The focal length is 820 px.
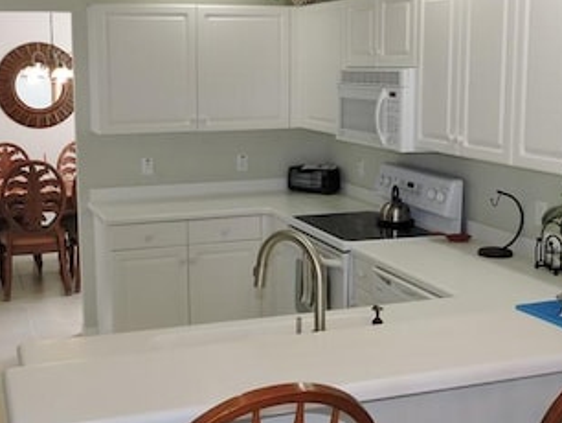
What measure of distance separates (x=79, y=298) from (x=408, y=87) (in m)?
3.40

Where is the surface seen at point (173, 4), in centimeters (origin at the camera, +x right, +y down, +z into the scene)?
(-62, -119, 463)

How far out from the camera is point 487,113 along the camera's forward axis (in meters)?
3.19

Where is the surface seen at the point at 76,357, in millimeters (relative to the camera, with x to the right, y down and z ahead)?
(-551, 392, 2177)

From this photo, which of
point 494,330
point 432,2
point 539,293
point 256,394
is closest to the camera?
point 256,394

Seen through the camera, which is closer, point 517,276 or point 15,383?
point 15,383

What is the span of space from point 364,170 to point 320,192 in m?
0.33

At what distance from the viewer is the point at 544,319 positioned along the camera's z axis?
7.59 ft

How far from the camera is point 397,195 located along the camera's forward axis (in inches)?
163

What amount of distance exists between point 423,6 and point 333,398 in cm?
250

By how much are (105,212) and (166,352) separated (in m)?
2.58

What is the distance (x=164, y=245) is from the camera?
14.5ft

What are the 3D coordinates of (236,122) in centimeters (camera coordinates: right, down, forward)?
(-26, -52, 472)

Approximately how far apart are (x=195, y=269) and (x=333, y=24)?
4.98ft

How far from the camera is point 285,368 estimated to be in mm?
1884

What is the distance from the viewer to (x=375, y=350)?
2016 mm

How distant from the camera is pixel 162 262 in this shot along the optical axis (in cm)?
441

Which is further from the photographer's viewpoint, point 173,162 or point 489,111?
point 173,162

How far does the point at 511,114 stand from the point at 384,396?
155 centimetres

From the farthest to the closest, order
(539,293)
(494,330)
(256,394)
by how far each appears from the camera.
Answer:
(539,293), (494,330), (256,394)

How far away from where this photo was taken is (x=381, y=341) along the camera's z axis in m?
2.08

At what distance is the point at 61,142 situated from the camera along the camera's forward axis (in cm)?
809

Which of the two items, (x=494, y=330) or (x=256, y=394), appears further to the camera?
(x=494, y=330)
